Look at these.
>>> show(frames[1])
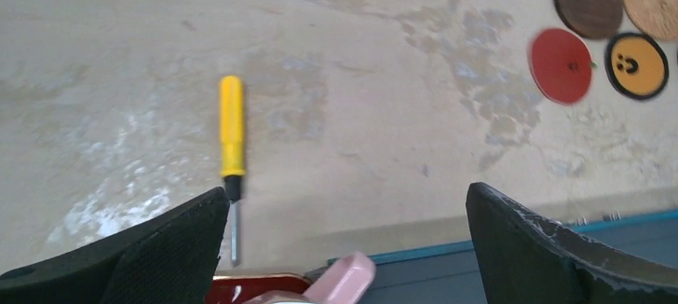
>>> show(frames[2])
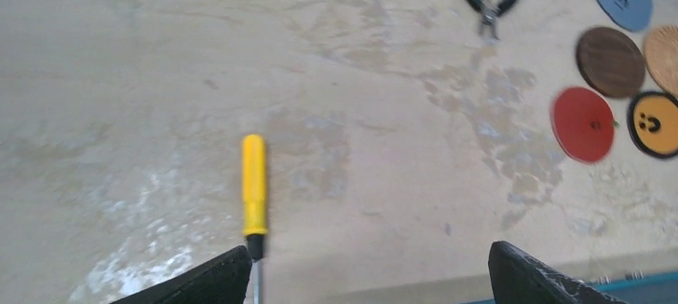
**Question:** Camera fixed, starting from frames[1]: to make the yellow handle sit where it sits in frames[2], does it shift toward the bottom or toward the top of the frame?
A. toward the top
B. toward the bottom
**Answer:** B. toward the bottom

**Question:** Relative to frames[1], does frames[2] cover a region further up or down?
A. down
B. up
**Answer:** B. up

